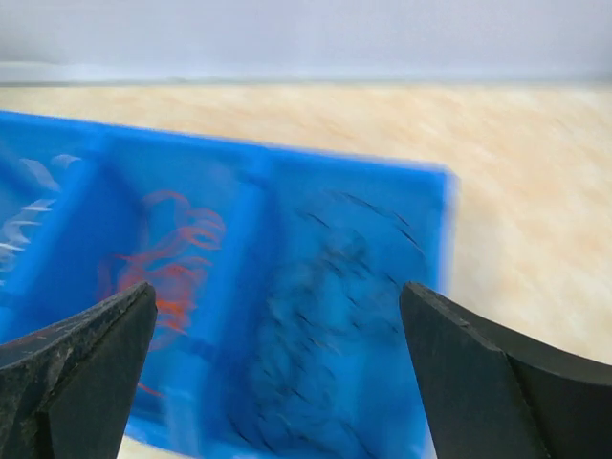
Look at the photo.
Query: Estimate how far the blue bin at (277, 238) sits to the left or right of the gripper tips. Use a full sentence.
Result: Measured left/right from the fingertips, the blue bin at (277, 238) sits 0.8 centimeters to the left.
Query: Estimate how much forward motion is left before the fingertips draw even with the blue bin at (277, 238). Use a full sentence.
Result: To be level with the blue bin at (277, 238), the gripper must still advance 15.9 centimeters.
